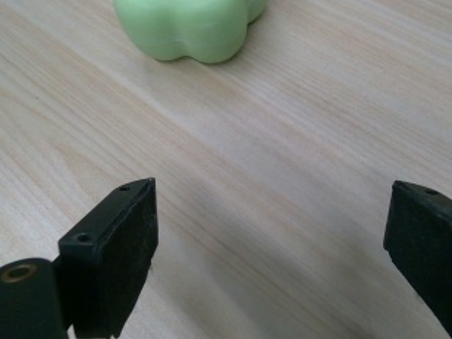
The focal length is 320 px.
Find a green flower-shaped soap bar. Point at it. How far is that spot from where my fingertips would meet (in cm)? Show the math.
Where the fingertips would meet: at (265, 191), depth ~ 11.2 cm
Green flower-shaped soap bar: at (176, 27), depth ~ 12.3 cm
Forward = object depth - fingertip depth = 12.3 - 11.2 = 1.1 cm
Right of the fingertips ~ -3.3 cm
Down from the fingertips ~ -6.3 cm
Straight-line distance = sqrt(forward**2 + right**2 + down**2) = sqrt(1.1**2 + (-3.3)**2 + (-6.3)**2) = 7.2 cm
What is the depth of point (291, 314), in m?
0.114
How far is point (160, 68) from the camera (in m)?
0.148
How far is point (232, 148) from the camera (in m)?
0.134
